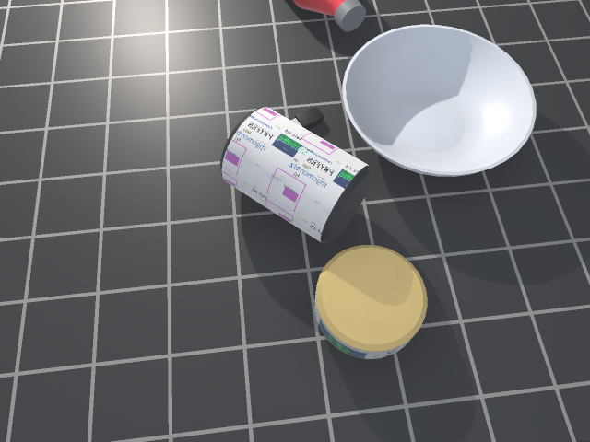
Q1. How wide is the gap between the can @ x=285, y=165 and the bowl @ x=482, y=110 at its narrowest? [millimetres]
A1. 18 mm

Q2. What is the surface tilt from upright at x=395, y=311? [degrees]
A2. 90 degrees

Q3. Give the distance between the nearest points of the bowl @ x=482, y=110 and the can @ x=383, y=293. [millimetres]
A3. 72 mm

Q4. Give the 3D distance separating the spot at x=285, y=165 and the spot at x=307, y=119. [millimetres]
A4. 113 mm

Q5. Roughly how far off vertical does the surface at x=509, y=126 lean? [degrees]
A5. 40 degrees

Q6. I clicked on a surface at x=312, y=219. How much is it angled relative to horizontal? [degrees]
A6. 67 degrees

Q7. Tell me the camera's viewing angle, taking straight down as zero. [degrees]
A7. 27 degrees

